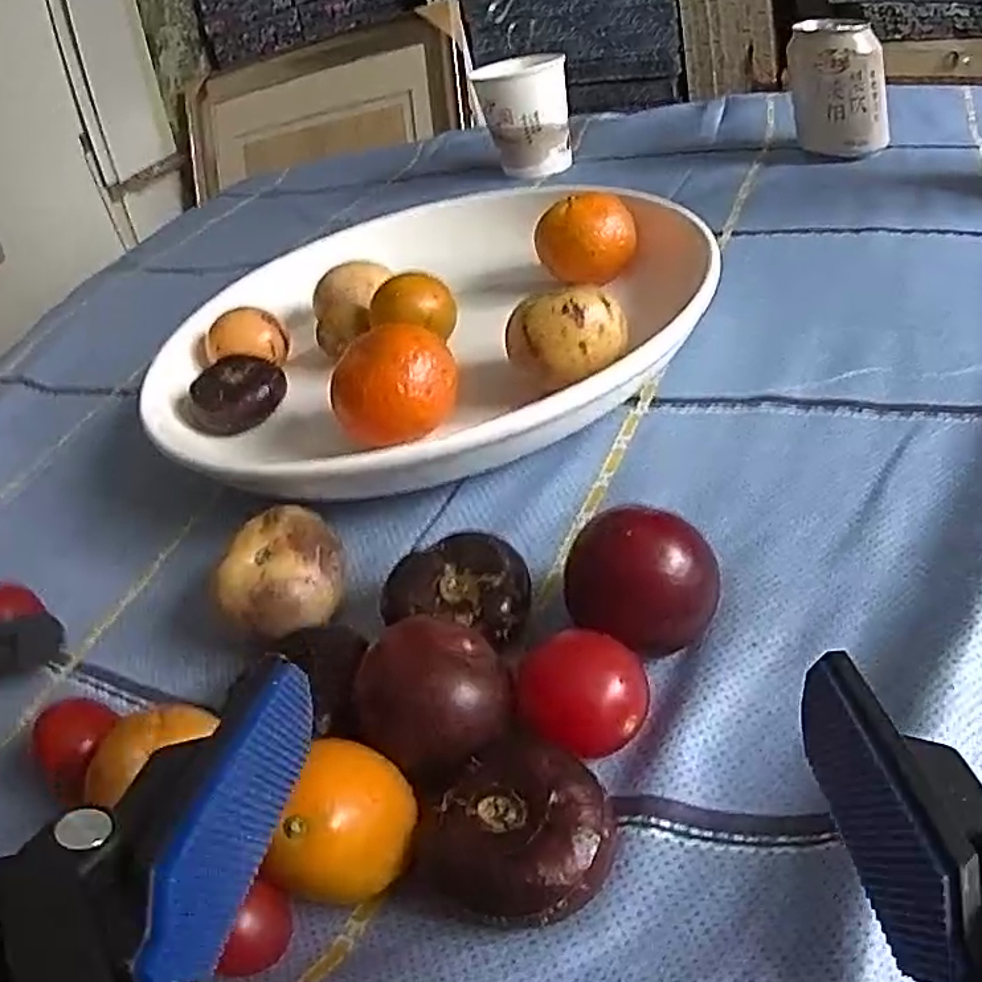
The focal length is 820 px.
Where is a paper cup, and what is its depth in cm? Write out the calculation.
Location: (522, 98)
Edges: (484, 120), (568, 113)
Span in pixels = √((568 - 484)² + (120 - 113)²) = 84 px
True span ≈ 6.0 cm
Distance = focal length × true span / span in pixels = 820 × 6.0 / 84 = 58.6 cm
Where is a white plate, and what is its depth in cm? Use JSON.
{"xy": [470, 241], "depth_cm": 43.3}
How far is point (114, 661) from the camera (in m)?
0.242
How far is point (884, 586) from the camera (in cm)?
20.7
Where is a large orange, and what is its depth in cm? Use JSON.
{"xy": [344, 833], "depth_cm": 14.6}
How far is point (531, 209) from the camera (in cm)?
42.8
